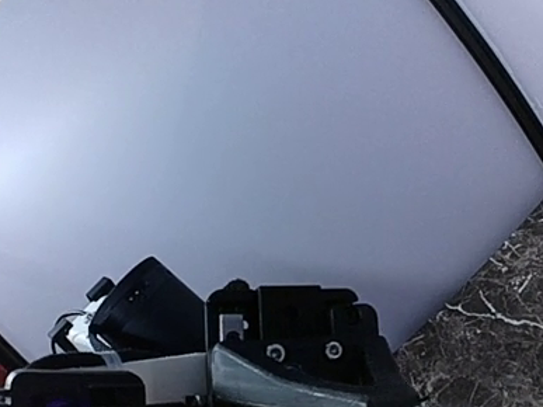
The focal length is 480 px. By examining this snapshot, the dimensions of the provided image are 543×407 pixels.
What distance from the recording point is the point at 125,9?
2.401ft

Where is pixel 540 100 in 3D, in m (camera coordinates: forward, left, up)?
(0.781, -0.497, 0.194)

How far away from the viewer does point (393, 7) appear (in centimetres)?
80.1

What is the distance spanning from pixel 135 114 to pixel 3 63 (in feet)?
0.839

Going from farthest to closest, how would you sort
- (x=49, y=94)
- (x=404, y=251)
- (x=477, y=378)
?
(x=404, y=251) > (x=49, y=94) > (x=477, y=378)

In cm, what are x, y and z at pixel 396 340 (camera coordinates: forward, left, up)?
(86.3, -23.6, -25.8)

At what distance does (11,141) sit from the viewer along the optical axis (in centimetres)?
72.7

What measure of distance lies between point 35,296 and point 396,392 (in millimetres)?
794

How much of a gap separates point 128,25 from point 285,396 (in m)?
0.741

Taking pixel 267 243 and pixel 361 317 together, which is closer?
pixel 361 317

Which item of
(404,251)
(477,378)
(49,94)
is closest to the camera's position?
(477,378)

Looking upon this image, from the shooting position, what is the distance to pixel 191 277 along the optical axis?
79.5 centimetres

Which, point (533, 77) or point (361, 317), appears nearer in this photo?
point (361, 317)

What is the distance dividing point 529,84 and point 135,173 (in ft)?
2.355

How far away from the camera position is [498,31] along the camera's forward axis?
0.753 metres

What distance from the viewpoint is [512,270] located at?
2.402 ft

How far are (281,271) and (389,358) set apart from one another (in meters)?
0.667

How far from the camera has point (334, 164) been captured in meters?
0.810

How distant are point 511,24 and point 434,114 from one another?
21.8cm

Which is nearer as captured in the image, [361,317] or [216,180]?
[361,317]

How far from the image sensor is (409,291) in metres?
0.852

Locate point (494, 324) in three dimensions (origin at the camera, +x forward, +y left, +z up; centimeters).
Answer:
(66.5, -34.1, -18.4)

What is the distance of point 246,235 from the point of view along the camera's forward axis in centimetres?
80.0
